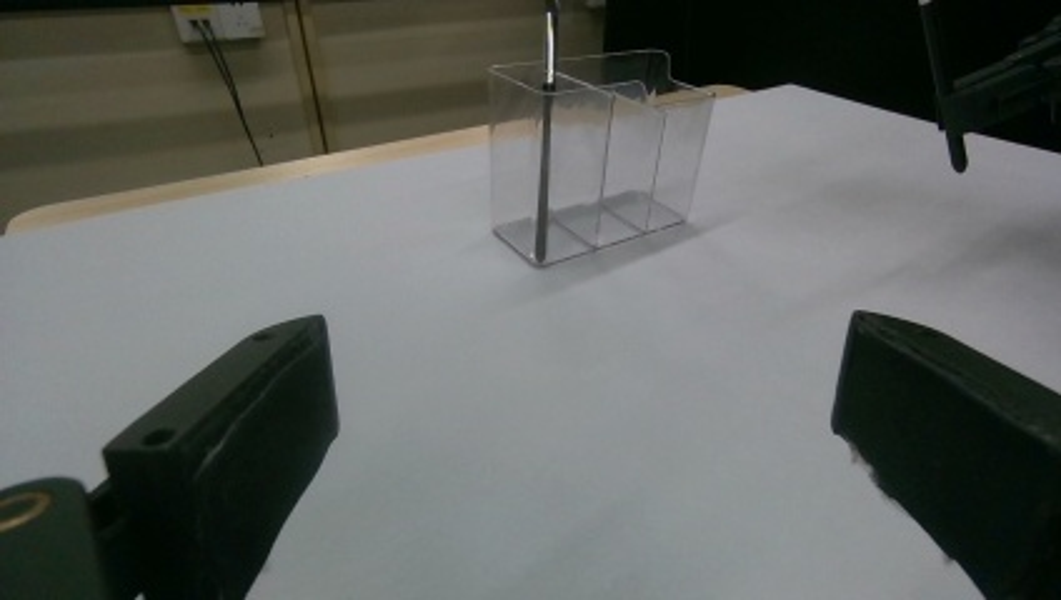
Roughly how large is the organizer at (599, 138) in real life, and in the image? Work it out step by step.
Actual size ≈ 13.0 cm
Edges: (492, 167), (701, 147)
Size in the image = √((701 − 492)² + (167 − 147)²) = 210 px
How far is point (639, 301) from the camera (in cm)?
29.7
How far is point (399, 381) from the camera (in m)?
0.242
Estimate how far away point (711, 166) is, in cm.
45.7
